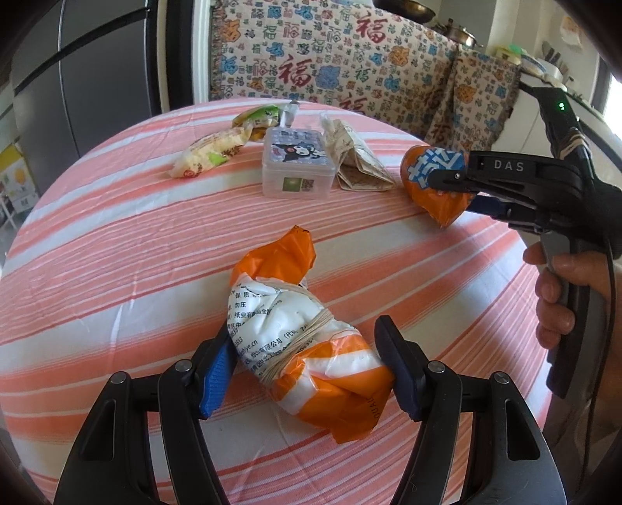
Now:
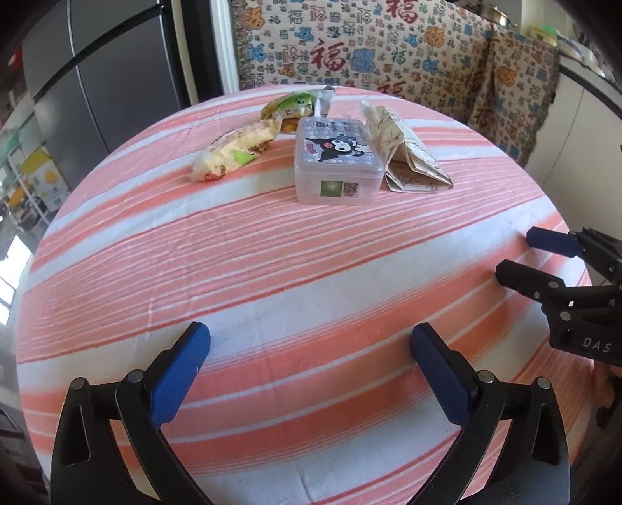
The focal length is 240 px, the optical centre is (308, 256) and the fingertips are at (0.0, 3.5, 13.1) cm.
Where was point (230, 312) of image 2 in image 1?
[207, 279]
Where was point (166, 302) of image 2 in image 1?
[150, 273]
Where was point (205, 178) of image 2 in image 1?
[184, 174]
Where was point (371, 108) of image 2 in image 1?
[328, 121]
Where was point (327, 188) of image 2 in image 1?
[288, 184]
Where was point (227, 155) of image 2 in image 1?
[204, 156]
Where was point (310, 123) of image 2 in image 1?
[276, 132]
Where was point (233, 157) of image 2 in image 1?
[208, 158]
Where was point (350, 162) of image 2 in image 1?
[308, 162]
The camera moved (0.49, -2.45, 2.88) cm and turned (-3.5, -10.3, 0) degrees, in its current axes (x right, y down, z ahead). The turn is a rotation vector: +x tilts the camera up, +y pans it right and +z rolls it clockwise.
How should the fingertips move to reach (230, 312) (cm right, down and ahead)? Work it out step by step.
Match in image 1: (207, 279)
Lens distortion: small
With the camera's turn undone = (207, 279) rotated by (3.5, 10.3, 0) degrees = (255, 263)
Disparity in y = 263 - 312 = -49 px
Pixels from centre = 263 - 256 = 7 px
Depth = (focal length * move down - pixels from centre * move ahead) / disparity = (240 * (-2.45) - 7 * 2.88) / (-49) = (-588 - 20.16) / (-49) = -608.16 / (-49) = 12.4 cm
Right of the camera ~ -4.3 cm
Down from the camera ~ 3.1 cm
Offset = (right, down, depth) - fingertips = (-4.3, 3.1, 12.4) - (0.0, 3.5, 13.1) = (-4.3, -0.4, -0.7) cm
Between the fingers? maybe
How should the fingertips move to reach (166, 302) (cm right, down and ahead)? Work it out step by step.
Match in image 1: (150, 273)
Lens distortion: large, but it mostly cancels out here
With the camera's turn undone = (150, 273) rotated by (3.5, 10.3, 0) degrees = (206, 257)
Disparity in y = 257 - 302 = -45 px
Pixels from centre = 257 - 256 = 1 px
Depth = (focal length * move down - pixels from centre * move ahead) / disparity = (240 * (-2.45) - 1 * 2.88) / (-45) = (-588 - 2.88) / (-45) = -590.88 / (-45) = 13.1 cm
Right of the camera ~ -9.1 cm
Down from the camera ~ 2.9 cm
Offset = (right, down, depth) - fingertips = (-9.1, 2.9, 13.1) - (0.0, 3.5, 13.1) = (-9.1, -0.6, 0.0) cm
Between the fingers? no
